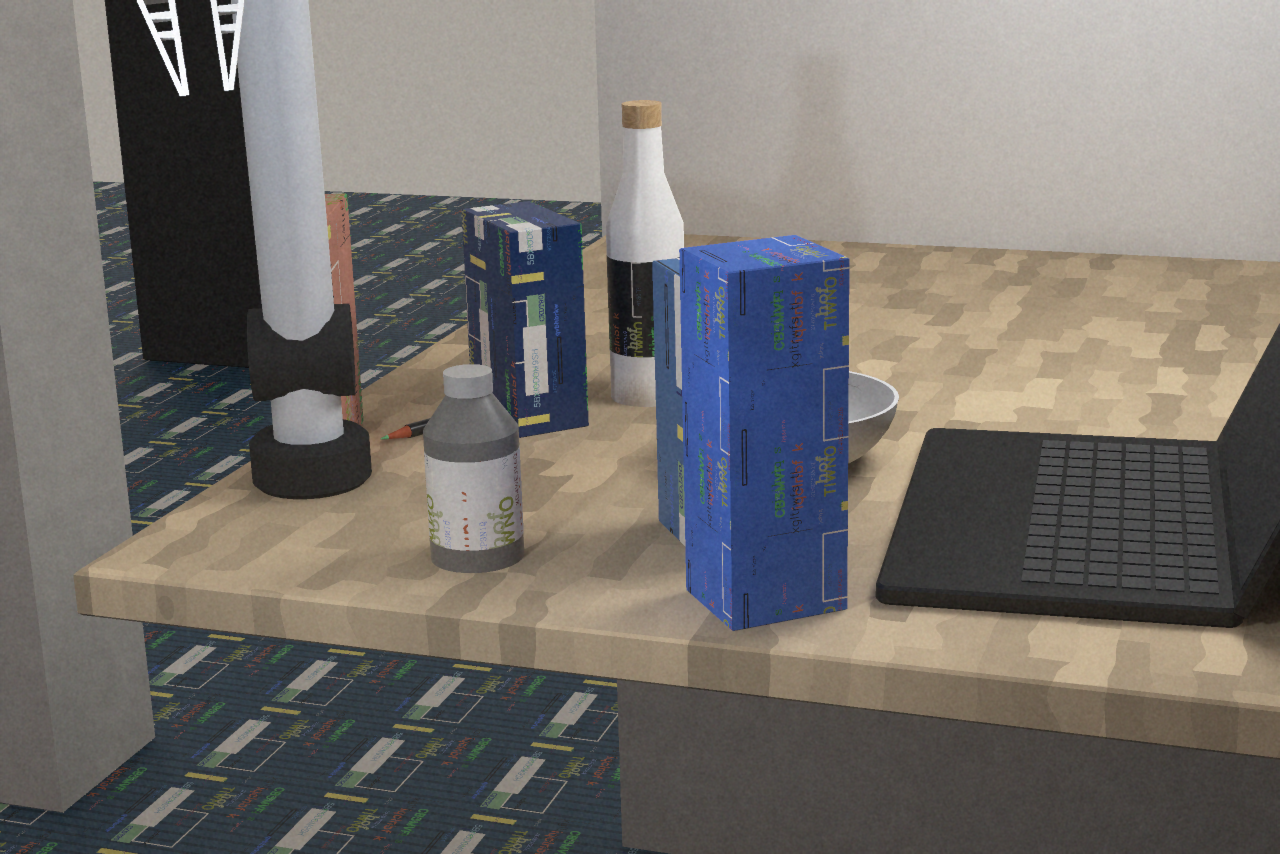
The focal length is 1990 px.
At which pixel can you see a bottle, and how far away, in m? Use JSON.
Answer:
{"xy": [633, 250], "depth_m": 1.511}

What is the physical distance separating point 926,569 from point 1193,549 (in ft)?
0.539

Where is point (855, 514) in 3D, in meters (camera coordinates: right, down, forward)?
(0.142, 0.058, 1.311)

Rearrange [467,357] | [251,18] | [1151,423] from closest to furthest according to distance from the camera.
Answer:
[251,18]
[1151,423]
[467,357]

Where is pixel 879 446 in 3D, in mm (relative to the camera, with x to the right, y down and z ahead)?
(173, 14, 1442)

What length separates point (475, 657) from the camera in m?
1.173

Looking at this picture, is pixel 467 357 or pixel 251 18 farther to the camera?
pixel 467 357

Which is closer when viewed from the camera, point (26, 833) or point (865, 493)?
point (865, 493)

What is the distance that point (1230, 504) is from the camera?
1.254 meters

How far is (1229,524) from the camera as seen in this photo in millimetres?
1230

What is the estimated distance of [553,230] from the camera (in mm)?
1449

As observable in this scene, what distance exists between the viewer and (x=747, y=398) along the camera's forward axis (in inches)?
43.17

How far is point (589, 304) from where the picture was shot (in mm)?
1858

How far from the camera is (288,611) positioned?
3.957 ft

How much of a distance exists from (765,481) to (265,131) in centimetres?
41.2

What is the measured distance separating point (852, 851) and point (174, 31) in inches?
66.13

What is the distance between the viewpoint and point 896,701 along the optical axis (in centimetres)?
109.4

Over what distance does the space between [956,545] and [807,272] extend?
22.9 cm
